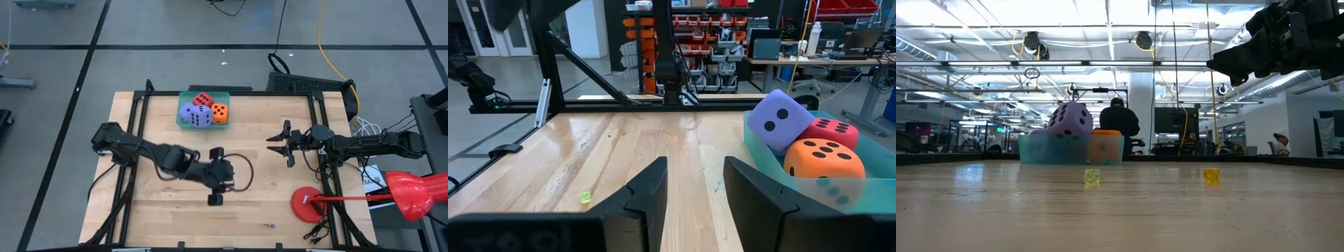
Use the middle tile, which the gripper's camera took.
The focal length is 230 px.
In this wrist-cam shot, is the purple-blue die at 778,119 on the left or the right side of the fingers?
right

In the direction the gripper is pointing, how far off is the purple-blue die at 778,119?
approximately 9.7 inches

